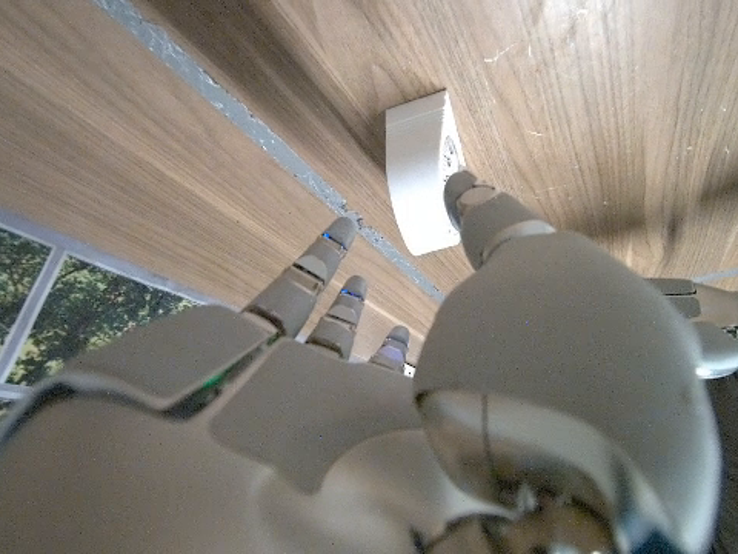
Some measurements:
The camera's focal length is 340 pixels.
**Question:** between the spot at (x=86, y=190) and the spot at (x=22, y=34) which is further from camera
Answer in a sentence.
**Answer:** Between the spot at (x=86, y=190) and the spot at (x=22, y=34), the more distant from the lens is the spot at (x=86, y=190).

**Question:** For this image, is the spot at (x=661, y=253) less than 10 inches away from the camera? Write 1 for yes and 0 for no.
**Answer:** 0

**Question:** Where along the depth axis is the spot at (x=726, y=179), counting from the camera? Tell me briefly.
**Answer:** The spot at (x=726, y=179) is at a depth of 11.2 inches.

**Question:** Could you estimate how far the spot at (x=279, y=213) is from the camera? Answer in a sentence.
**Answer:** Relative to the camera, the spot at (x=279, y=213) sits at a depth of 13.7 inches.

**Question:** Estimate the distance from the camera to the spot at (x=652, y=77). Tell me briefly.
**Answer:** The spot at (x=652, y=77) is at a depth of 8.5 inches.

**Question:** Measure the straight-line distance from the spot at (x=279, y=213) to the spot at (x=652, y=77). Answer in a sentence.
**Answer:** Going straight from the spot at (x=279, y=213) to the spot at (x=652, y=77) covers 12.3 inches.

